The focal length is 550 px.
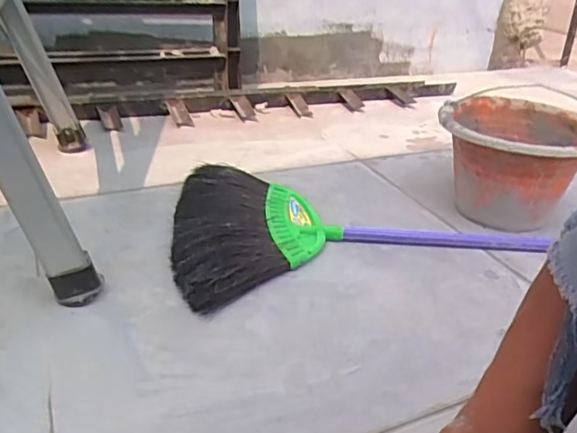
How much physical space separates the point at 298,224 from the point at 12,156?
0.40 m

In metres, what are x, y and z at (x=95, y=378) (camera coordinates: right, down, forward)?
(-0.192, 0.161, 0.557)

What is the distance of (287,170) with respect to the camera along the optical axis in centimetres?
103.4

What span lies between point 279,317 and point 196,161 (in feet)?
1.58

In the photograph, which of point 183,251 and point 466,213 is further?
point 466,213

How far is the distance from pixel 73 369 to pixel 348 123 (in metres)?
0.90

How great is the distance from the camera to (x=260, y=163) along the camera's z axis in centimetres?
104.4

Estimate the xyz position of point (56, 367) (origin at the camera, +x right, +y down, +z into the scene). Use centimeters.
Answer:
(-23.3, 15.2, 56.5)

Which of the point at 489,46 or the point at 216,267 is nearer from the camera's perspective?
the point at 216,267

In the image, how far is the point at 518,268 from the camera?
75.7 cm

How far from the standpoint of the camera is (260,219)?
0.81 metres

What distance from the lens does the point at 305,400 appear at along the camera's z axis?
0.54m

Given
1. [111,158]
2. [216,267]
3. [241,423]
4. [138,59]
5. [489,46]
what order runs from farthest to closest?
1. [489,46]
2. [138,59]
3. [111,158]
4. [216,267]
5. [241,423]

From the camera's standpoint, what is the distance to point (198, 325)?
2.069 feet

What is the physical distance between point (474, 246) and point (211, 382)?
0.45 meters

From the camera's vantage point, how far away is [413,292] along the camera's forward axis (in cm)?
70.4

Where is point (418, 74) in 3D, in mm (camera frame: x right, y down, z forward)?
(428, -468, 1797)

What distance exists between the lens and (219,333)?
0.62 m

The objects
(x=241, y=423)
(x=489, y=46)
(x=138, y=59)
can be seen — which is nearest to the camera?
(x=241, y=423)

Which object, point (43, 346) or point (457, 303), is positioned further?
point (457, 303)

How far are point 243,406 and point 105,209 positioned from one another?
0.45 meters

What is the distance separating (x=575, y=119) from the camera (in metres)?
0.89

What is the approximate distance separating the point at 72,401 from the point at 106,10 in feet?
2.98
